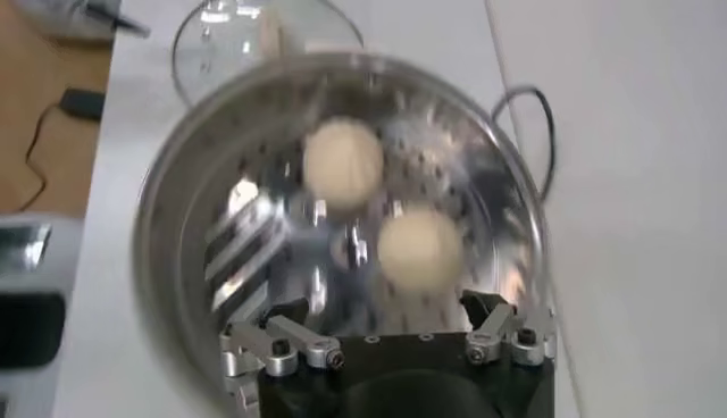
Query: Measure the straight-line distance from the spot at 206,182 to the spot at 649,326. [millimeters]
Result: about 573 mm
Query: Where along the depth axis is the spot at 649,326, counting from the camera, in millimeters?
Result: about 499 mm
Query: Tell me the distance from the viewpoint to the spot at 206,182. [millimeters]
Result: about 327 mm
